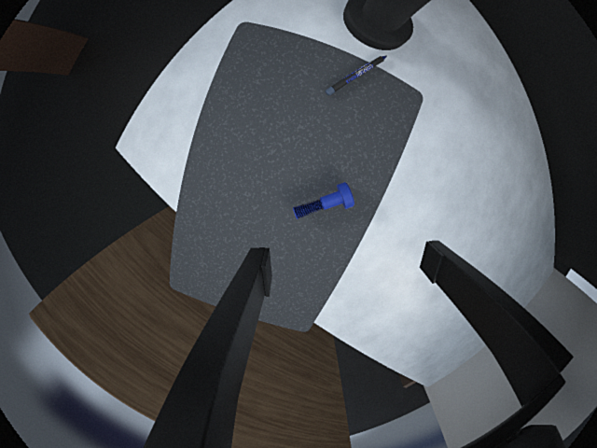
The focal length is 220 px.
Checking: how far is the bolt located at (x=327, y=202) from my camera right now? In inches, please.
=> Close to 9.7 inches.
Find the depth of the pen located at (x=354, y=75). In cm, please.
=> 20.6 centimetres or so.
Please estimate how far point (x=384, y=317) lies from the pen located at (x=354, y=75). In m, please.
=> Close to 0.381 metres.
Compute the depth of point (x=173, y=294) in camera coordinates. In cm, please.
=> Roughly 54.9 centimetres from the viewpoint.
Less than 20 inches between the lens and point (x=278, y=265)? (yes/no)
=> yes
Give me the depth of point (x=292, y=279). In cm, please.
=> Approximately 31.2 centimetres.
